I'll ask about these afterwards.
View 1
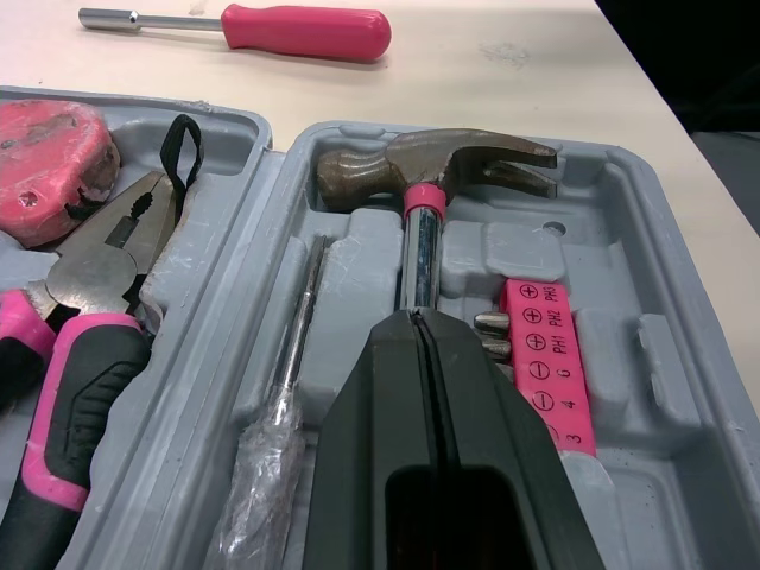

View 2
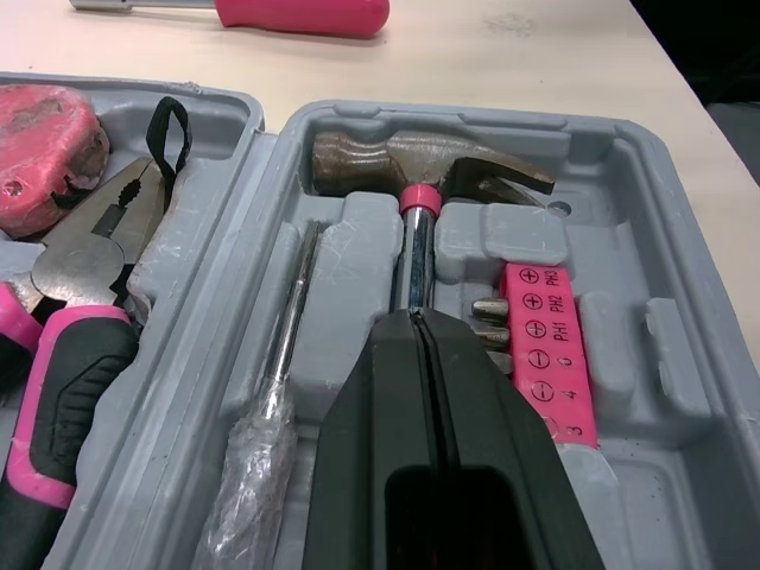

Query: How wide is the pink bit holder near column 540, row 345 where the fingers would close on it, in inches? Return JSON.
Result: {"value_in": 0.7}
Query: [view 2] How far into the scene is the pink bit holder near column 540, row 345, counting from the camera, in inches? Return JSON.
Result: {"value_in": 4.1}
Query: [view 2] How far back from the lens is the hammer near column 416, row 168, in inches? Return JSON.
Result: {"value_in": 5.5}
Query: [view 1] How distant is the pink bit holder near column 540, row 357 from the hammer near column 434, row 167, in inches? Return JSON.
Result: {"value_in": 2.5}
